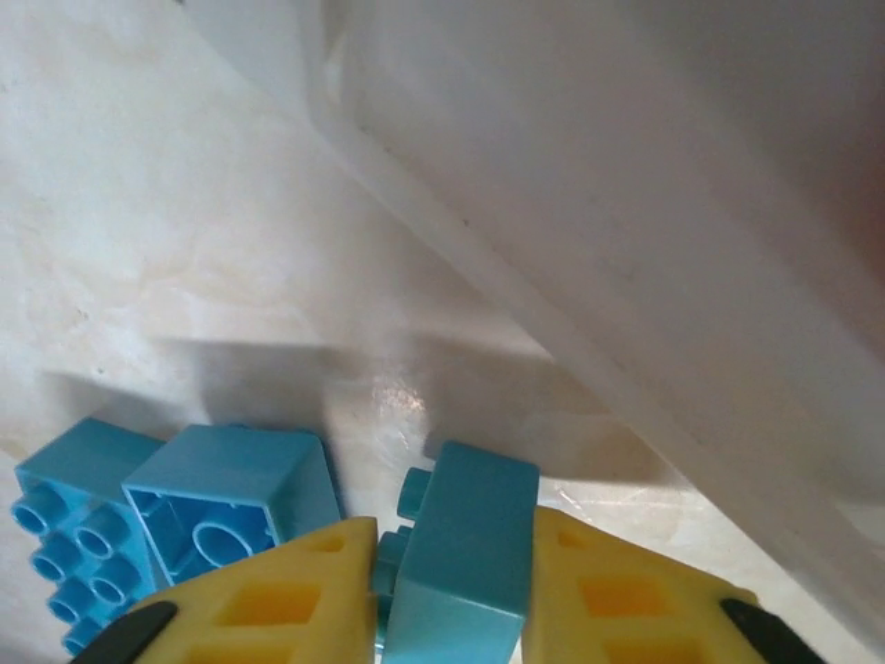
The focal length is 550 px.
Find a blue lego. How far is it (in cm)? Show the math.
Location: (226, 494)
Endpoints: (141, 522), (322, 450)
Span in the image = √((322 − 141)² + (522 − 450)²) = 195 px
Actual span ≈ 3.6 cm
Distance from the camera = focal length × actual span ÷ span in the image = 550 × 3.6 ÷ 195 = 10.2 cm
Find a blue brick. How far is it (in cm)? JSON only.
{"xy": [459, 584], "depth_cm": 7.5}
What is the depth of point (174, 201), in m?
0.096
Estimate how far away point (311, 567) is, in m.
0.072
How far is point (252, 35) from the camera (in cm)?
8.0
